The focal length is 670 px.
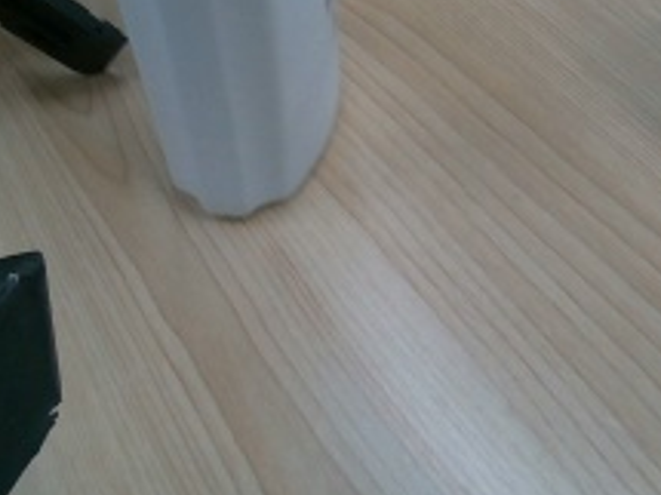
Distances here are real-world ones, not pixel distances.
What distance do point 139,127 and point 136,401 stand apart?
10.8cm

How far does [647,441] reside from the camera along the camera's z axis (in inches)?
6.76

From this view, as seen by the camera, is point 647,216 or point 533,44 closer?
point 647,216

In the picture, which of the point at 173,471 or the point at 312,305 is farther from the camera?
the point at 312,305

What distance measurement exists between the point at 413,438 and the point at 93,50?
0.178m

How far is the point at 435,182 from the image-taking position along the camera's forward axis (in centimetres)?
22.4

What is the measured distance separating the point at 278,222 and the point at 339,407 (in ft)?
0.216

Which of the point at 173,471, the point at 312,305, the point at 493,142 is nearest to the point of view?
the point at 173,471

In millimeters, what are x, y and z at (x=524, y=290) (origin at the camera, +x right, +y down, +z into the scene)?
(57, 13, 199)

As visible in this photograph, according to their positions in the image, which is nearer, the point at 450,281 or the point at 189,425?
the point at 189,425

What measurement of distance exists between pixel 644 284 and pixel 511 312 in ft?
0.135

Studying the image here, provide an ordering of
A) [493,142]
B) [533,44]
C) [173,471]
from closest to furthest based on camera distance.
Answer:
[173,471], [493,142], [533,44]

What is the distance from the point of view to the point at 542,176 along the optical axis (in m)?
0.224

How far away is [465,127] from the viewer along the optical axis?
0.237 metres

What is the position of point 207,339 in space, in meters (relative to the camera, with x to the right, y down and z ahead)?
(-0.036, 0.027, 0.193)

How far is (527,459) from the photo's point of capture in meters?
0.170

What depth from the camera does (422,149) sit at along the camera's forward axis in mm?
232

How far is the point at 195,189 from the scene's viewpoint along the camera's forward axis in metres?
0.210

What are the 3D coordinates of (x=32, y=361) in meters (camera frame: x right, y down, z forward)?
(-0.034, 0.013, 0.076)

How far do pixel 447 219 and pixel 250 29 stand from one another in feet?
0.290

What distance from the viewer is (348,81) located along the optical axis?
254mm

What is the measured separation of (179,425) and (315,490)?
0.040 m

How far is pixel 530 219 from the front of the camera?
0.213 meters
